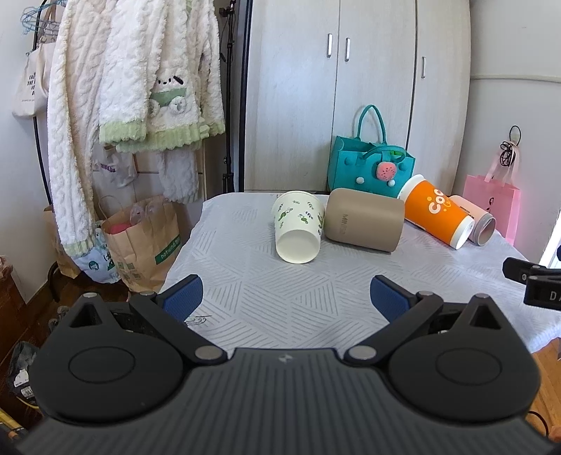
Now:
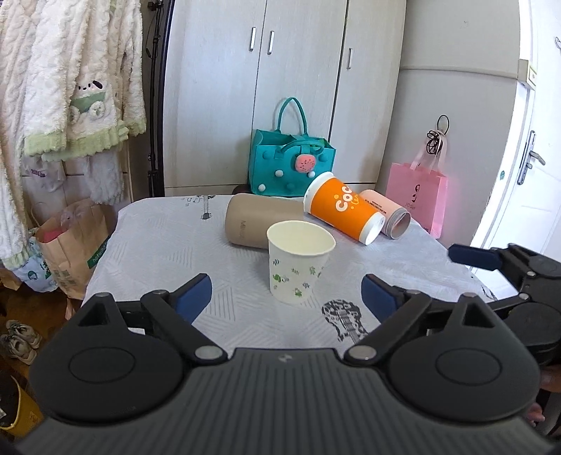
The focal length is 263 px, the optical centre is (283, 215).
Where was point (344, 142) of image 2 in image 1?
[420, 153]
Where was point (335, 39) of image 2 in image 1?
[408, 48]
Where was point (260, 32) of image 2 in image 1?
[336, 38]
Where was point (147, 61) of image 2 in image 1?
[223, 65]
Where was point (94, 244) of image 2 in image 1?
[163, 240]
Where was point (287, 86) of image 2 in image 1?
[364, 94]
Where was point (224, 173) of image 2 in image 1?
[303, 178]
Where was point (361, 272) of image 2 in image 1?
[455, 274]
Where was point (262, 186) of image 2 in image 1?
hidden
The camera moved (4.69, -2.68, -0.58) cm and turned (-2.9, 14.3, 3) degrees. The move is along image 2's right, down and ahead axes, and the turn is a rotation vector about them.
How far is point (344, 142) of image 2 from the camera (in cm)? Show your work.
Match in image 1: (420, 153)
Lens distortion: too large to triangulate
Depth ≈ 114.1 cm
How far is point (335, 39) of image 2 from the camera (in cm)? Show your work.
Match in image 1: (408, 48)
Lens distortion: too large to triangulate
Depth ≈ 89.0 cm
